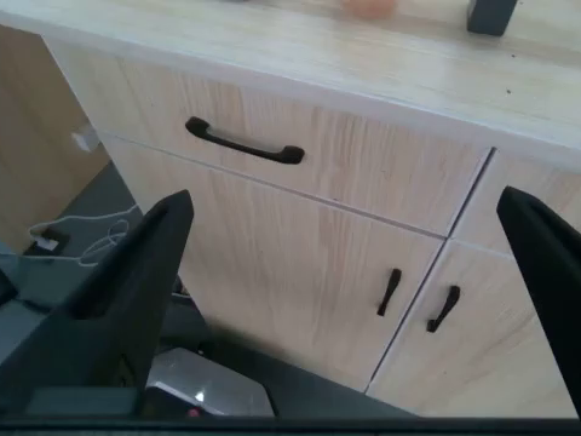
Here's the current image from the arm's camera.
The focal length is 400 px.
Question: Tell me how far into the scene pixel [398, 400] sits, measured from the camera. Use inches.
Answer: 46.0 inches

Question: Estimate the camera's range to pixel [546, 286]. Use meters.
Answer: 0.092 meters

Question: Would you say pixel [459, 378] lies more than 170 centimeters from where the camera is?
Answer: Nope

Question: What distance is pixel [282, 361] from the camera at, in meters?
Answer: 1.221 meters

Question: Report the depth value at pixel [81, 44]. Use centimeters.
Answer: 39.2 centimeters

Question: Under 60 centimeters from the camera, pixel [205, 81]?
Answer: Yep

